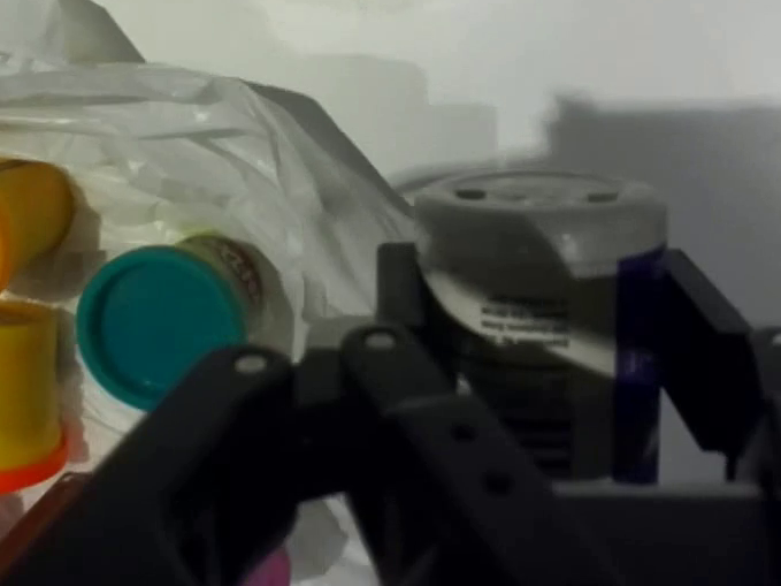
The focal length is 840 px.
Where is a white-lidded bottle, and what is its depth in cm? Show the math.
Pixel: (543, 240)
Endpoints: (450, 320), (654, 329)
Apparent span = √((654 − 450)² + (329 − 320)²) = 204 px
Physical span ≈ 3.5 cm
Depth = focal length × physical span / apparent span = 840 × 3.5 / 204 = 14.4 cm
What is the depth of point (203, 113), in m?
0.24
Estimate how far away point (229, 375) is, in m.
0.11
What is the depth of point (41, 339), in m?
0.29
